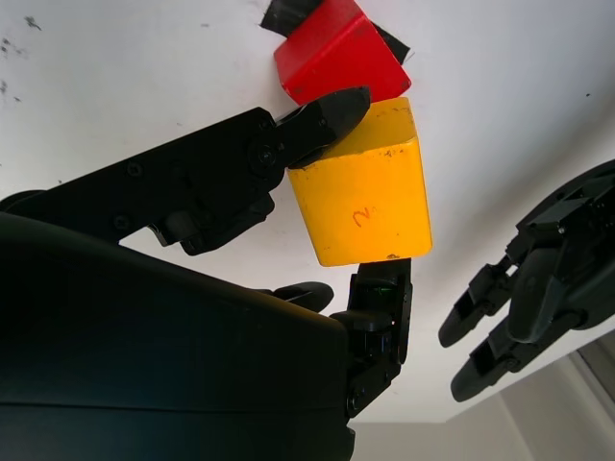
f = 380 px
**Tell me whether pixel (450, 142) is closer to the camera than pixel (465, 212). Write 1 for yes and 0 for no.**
1

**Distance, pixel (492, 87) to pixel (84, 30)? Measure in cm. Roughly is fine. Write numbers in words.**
Twenty-four centimetres.

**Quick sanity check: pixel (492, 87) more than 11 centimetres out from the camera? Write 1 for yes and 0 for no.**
1

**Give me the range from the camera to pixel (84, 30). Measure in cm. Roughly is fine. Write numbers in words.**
Nineteen centimetres.

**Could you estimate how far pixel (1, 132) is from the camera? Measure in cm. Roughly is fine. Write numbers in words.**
Twenty-two centimetres.

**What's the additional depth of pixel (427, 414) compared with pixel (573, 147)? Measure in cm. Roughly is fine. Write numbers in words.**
Fifty centimetres.

